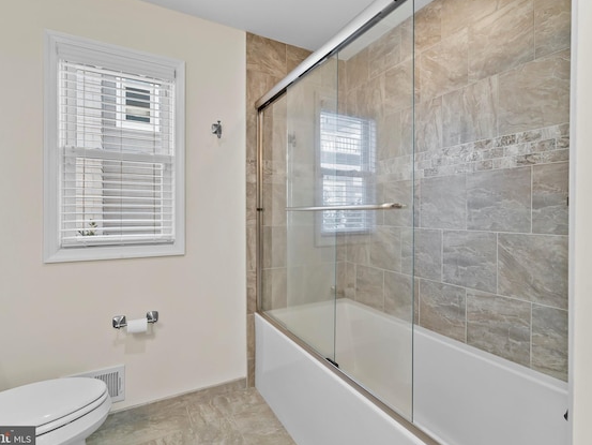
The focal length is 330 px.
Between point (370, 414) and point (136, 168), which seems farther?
point (136, 168)

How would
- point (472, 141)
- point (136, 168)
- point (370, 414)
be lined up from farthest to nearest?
point (136, 168), point (472, 141), point (370, 414)

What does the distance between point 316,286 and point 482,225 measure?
35.1 inches

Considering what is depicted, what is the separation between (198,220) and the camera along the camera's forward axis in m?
2.07

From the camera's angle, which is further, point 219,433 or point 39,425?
point 219,433

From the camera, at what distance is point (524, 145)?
140 centimetres

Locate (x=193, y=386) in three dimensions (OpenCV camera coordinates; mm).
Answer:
(-645, 1031, 2070)

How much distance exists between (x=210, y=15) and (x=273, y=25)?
1.28 feet

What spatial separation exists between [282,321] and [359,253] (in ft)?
2.41

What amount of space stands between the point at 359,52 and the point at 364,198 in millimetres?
633

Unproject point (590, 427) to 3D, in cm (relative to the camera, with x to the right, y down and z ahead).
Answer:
(34, 23, 36)

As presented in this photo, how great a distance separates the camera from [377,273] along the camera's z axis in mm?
1499

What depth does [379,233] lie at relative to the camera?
137 cm

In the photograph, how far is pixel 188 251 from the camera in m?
2.05

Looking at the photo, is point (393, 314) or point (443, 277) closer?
point (393, 314)

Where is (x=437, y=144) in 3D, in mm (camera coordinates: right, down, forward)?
(790, -436, 1794)

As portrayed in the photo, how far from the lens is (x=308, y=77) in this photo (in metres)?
1.73

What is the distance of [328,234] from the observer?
1.65 metres

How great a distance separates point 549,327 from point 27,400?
7.09 feet

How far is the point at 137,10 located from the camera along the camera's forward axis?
6.21 feet

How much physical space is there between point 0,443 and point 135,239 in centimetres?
101

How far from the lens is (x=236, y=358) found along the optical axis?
2.20 m

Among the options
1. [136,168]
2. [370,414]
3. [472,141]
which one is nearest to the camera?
[370,414]
